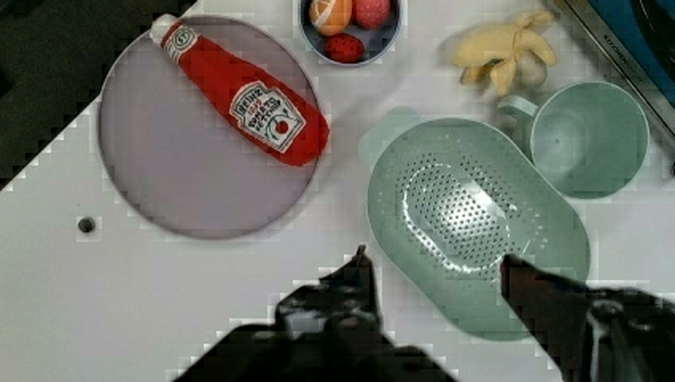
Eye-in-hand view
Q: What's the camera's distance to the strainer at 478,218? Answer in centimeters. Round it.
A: roughly 54 cm
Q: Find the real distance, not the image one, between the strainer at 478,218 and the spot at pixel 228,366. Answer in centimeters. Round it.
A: roughly 47 cm
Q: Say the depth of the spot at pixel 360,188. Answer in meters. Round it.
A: roughly 0.59 m
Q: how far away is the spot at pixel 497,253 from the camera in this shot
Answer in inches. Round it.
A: roughly 21 in
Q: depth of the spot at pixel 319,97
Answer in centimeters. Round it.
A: roughly 58 cm
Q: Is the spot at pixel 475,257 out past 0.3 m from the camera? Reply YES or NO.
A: YES
